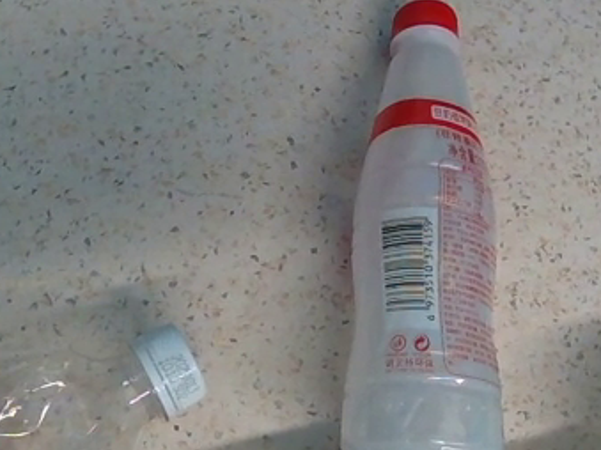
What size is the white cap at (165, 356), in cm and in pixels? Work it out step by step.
Physical size ~ 2.9 cm
Edges: (152, 329), (190, 405)
Size in pixels = sqrt((190 - 152)**2 + (405 - 329)**2) = 85 px
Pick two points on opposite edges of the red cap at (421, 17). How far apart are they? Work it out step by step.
Physical size ~ 2.8 cm
Edges: (393, 18), (455, 16)
Size in pixels = sqrt((455 - 393)**2 + (18 - 16)**2) = 62 px
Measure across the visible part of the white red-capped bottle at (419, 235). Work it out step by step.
Physical size ~ 5.1 cm
Edges: (353, 235), (493, 235)
Size in pixels = 493 - 353 = 140 px
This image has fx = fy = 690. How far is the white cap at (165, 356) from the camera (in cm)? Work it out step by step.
Distance = focal length * physical size / size in pixels = 690 * 2.9 / 85 = 23.5 cm
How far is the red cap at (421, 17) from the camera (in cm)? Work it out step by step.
Distance = focal length * physical size / size in pixels = 690 * 2.8 / 62 = 31.2 cm
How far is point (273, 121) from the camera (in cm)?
31.3
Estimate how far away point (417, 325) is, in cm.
23.2
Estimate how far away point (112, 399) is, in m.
0.267
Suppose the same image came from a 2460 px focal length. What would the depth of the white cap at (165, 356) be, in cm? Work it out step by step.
Distance = focal length * physical size / size in pixels = 2460 * 2.9 / 85 = 83.9 cm
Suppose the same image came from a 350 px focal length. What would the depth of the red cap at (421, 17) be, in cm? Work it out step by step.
Distance = focal length * physical size / size in pixels = 350 * 2.8 / 62 = 15.8 cm
